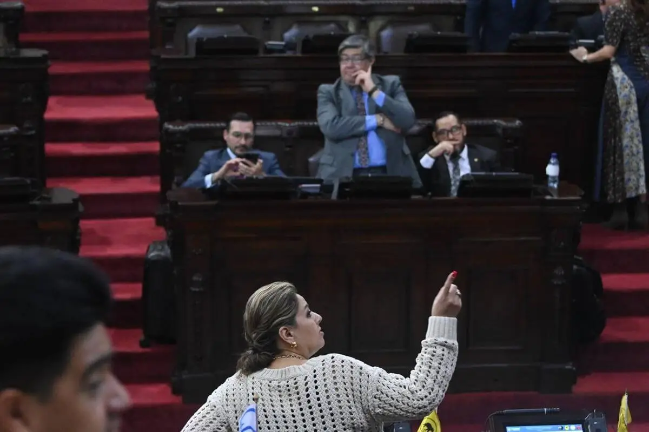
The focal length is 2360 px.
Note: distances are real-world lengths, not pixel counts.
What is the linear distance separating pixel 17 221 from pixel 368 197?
146 centimetres

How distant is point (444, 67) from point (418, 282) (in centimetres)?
262

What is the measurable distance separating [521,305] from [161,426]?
63.2 inches

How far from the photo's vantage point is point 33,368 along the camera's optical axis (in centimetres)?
195

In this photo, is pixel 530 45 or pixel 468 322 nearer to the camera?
pixel 468 322

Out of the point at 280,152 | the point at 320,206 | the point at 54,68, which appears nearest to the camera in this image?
the point at 320,206

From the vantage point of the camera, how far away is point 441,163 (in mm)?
11000

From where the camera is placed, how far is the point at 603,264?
38.6 ft

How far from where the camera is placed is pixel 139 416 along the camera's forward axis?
9.87m

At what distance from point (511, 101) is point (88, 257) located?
2458 mm

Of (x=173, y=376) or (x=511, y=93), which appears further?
(x=511, y=93)

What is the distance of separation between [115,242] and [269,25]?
2485 mm

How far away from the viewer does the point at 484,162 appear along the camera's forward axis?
11086mm

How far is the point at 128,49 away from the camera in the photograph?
15398 mm

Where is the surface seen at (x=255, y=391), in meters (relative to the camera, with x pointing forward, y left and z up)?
(5.25, 0.15, -0.39)

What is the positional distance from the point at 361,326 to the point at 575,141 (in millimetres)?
2970

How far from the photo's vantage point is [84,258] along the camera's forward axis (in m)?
2.23

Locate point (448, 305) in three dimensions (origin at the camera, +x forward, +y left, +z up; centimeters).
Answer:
(540, -28, -21)

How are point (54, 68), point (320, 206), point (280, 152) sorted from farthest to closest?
point (54, 68) > point (280, 152) > point (320, 206)

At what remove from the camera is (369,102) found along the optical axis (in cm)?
1094

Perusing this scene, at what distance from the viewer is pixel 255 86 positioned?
12.3 meters

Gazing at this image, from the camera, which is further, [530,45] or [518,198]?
[530,45]

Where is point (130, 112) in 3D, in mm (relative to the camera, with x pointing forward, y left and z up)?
(13953, 1145, 612)
